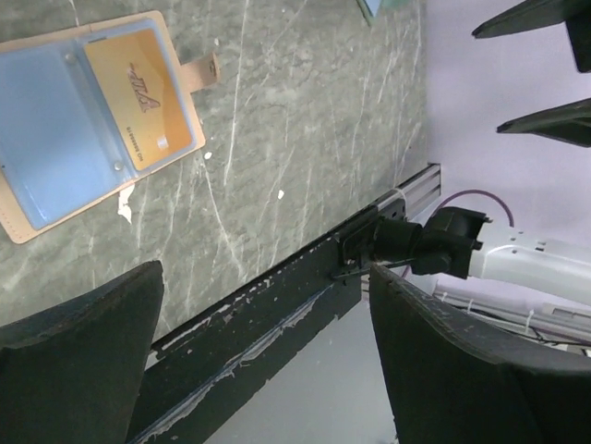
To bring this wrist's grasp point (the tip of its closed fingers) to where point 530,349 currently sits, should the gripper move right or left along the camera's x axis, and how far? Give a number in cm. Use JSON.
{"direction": "right", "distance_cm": 5.6}

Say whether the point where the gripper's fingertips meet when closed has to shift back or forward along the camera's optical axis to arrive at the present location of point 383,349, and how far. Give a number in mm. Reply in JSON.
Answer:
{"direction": "back", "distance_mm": 20}

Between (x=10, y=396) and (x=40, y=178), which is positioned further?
(x=40, y=178)

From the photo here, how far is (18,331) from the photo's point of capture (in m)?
0.080

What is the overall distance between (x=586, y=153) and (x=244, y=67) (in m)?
0.585

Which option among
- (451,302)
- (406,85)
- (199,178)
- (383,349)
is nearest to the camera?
(383,349)

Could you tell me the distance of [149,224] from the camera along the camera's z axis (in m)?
0.304

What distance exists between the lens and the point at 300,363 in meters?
0.492

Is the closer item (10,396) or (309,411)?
(10,396)

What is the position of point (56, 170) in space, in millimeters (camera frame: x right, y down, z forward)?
(-148, -32, 240)

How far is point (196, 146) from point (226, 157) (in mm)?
41

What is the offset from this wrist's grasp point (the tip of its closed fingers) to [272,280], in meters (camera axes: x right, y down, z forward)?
(-0.013, 0.045, 0.283)

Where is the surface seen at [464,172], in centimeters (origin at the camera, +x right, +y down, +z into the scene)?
(32.7, -9.6, 78.6)

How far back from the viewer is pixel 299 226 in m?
0.460

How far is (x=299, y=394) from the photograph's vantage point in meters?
0.499

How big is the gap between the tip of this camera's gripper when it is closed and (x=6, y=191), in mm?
177

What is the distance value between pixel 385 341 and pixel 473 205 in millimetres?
747

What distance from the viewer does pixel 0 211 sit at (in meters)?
0.222

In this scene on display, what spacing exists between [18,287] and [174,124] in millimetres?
151

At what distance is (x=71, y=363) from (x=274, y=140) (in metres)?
0.343

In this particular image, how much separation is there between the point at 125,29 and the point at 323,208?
0.297 meters

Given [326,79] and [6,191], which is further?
[326,79]

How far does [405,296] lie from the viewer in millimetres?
109

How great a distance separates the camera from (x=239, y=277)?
391 mm

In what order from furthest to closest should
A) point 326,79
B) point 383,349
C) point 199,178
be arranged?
point 326,79, point 199,178, point 383,349

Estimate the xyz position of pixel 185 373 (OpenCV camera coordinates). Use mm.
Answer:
(-99, 134, 350)

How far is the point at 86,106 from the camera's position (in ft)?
0.816
